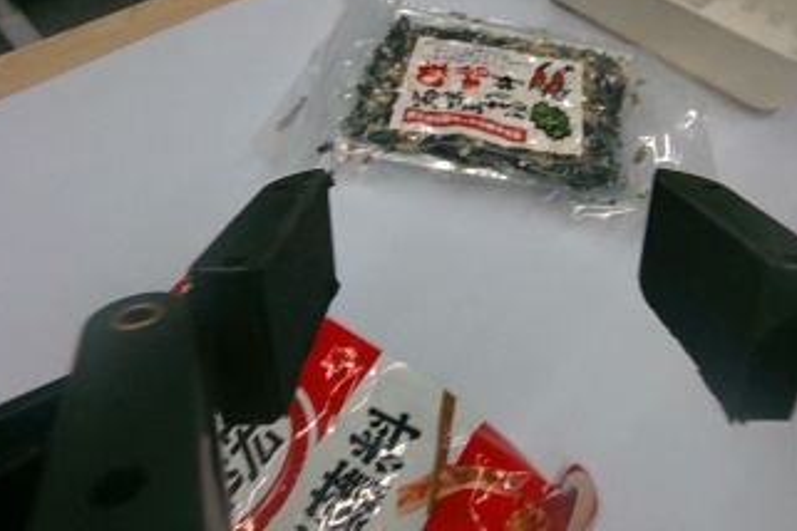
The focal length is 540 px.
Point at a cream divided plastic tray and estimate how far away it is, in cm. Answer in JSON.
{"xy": [743, 3], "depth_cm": 46.5}
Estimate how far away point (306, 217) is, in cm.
9.3
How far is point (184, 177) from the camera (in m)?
0.313
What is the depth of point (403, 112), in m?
0.337
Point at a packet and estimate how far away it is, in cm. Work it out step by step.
Location: (440, 90)
Endpoints: (306, 71), (707, 144)
Span in pixels = sqrt((707 - 306)^2 + (144 - 71)^2) = 408 px
Actual span: about 27.2 cm
Distance = focal length * actual span / span in pixels = 540 * 27.2 / 408 = 36.0 cm
